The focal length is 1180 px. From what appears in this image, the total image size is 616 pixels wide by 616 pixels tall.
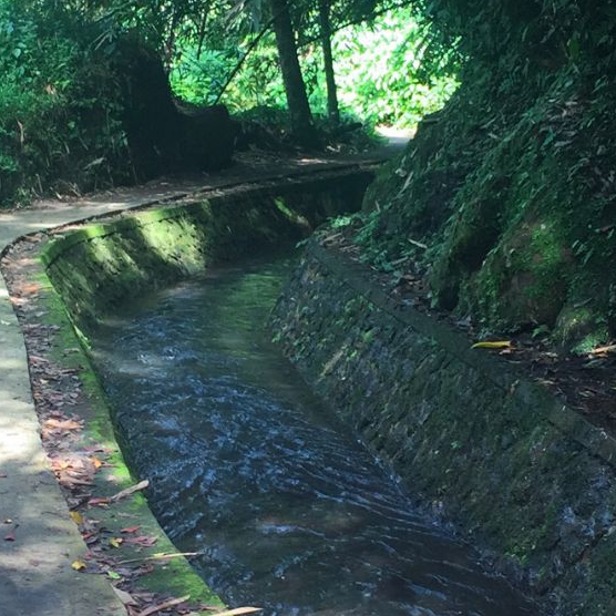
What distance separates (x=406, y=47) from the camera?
83.8 ft

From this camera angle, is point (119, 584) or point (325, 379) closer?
point (119, 584)

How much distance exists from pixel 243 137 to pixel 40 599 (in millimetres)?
18333

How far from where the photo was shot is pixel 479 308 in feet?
27.4

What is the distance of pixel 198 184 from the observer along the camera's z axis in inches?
760

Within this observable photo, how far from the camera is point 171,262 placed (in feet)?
52.7

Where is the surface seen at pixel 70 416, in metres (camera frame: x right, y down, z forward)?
(-1.53, 0.69, 7.60)

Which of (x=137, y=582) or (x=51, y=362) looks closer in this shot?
(x=137, y=582)

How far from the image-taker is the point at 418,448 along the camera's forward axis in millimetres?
8154

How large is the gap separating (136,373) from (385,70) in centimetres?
1805

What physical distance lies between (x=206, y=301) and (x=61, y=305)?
4172 millimetres

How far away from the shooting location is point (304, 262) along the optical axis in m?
13.1

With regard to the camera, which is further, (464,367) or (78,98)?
(78,98)

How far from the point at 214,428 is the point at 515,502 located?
3.27m

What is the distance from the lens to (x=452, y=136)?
37.1ft

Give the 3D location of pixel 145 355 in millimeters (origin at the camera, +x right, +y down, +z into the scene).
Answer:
(-1624, 469, 11801)

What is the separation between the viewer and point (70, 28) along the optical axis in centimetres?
1919

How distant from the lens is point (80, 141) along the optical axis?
60.1 ft

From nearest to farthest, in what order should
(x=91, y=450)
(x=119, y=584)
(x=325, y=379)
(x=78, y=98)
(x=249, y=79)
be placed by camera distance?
(x=119, y=584) < (x=91, y=450) < (x=325, y=379) < (x=78, y=98) < (x=249, y=79)

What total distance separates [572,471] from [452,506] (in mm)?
1318

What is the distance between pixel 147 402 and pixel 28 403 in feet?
8.34

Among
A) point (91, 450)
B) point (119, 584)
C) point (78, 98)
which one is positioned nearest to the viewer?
point (119, 584)

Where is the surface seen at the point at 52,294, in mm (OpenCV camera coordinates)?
(-2390, -131, 11012)
